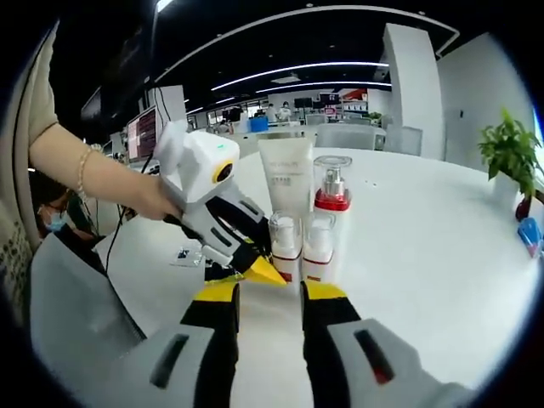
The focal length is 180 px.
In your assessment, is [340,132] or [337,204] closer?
[337,204]

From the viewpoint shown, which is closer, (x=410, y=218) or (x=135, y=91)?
(x=410, y=218)

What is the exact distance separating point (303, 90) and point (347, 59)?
1.908m

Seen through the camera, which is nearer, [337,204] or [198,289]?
[337,204]

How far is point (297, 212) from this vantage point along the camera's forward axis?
0.203 m

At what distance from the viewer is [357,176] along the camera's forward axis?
0.565 m

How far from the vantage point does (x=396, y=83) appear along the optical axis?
1.609 meters

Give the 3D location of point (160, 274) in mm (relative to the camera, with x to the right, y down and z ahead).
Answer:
(-203, 132, 266)

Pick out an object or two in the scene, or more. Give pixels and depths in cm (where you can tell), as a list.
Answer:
- matching small bottle (319, 246): 15.5 cm
- white table (425, 255)
- white tube (287, 183): 19.5 cm

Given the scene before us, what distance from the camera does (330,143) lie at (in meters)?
1.172

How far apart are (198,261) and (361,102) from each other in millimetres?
5699

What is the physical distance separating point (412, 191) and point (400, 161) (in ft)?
1.294

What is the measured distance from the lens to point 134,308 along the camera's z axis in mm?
192

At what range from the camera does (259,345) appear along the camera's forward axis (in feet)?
0.509

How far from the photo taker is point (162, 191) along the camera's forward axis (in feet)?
0.554

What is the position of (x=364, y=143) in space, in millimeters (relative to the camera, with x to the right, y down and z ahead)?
(619, -398, 1017)

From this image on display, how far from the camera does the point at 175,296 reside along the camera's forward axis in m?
0.224

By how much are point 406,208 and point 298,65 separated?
487.5 cm
